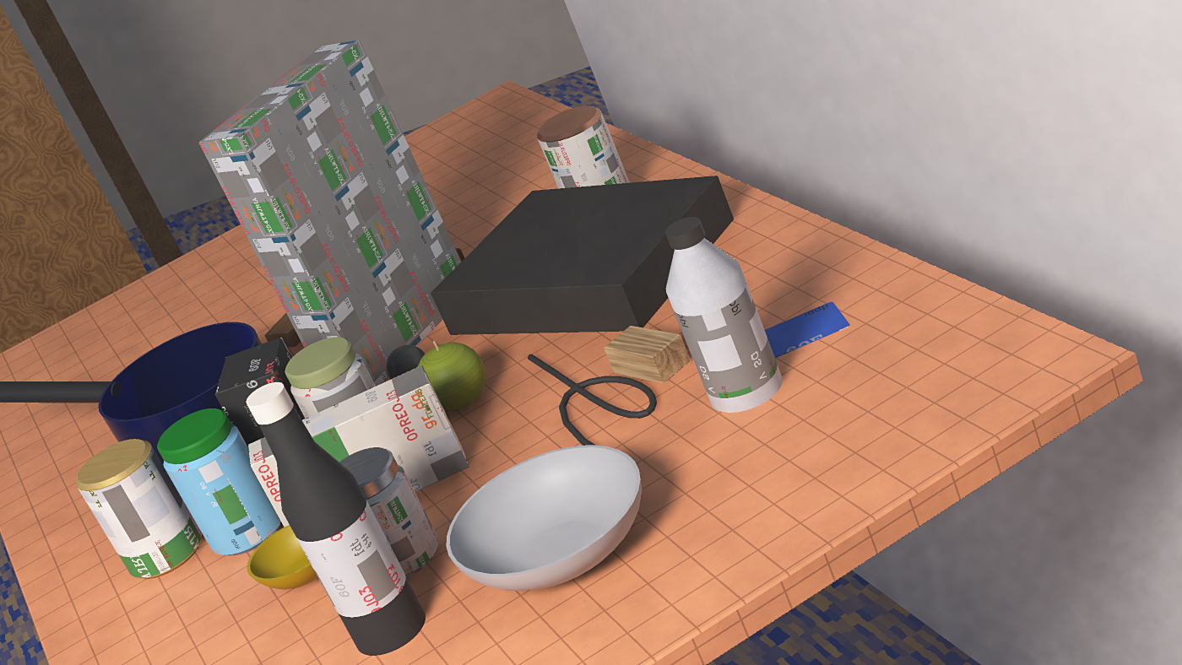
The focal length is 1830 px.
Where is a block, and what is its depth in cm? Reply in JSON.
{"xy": [647, 354], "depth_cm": 162.0}
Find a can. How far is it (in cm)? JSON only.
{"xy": [139, 508], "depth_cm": 162.7}
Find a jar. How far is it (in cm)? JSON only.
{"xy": [218, 482], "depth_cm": 160.2}
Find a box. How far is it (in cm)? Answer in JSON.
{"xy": [336, 206], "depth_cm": 178.8}
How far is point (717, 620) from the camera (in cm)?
130.9
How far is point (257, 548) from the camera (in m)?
1.584
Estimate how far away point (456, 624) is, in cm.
142.4
